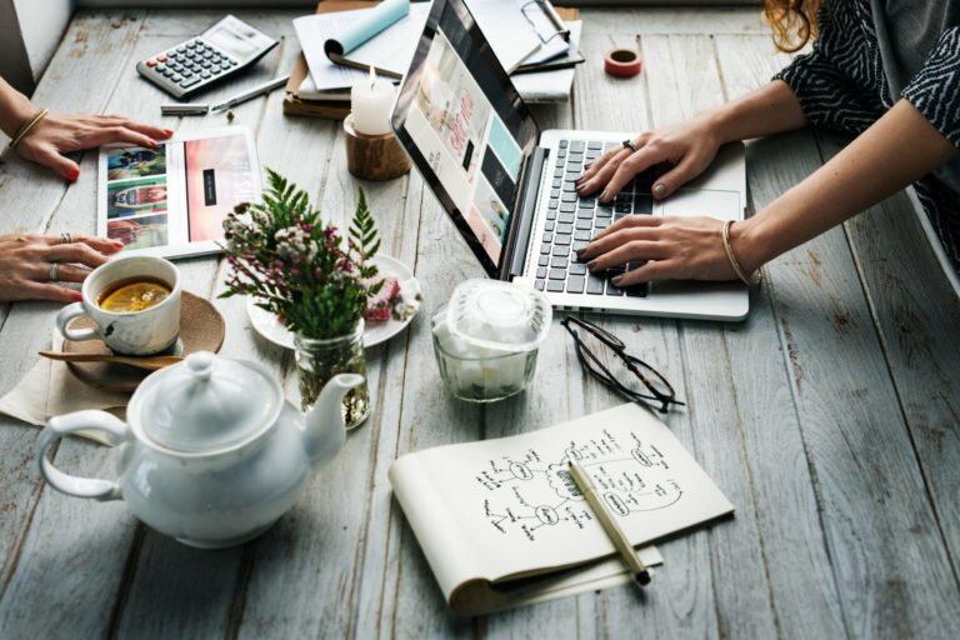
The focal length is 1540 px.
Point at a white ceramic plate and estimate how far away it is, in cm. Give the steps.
Position in the image: (370, 330)
Edges: (256, 331), (419, 293)
Apparent size = sqrt((419 - 256)**2 + (331 - 293)**2) = 167 px
Real size ~ 14.4 cm
Distance = focal length * real size / apparent size = 1540 * 14.4 / 167 = 132.8 cm
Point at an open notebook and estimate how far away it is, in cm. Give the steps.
Position in the image: (541, 509)
Edges: (416, 534), (704, 474)
Apparent size = sqrt((704 - 416)**2 + (534 - 474)**2) = 294 px
Real size ~ 22.3 cm
Distance = focal length * real size / apparent size = 1540 * 22.3 / 294 = 116.8 cm
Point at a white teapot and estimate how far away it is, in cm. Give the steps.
Position in the image: (209, 449)
Edges: (41, 471), (344, 431)
Apparent size = sqrt((344 - 41)**2 + (471 - 431)**2) = 306 px
Real size ~ 21.4 cm
Distance = focal length * real size / apparent size = 1540 * 21.4 / 306 = 107.7 cm
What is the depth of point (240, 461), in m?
1.080
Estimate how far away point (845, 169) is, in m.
1.338
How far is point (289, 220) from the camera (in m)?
1.147
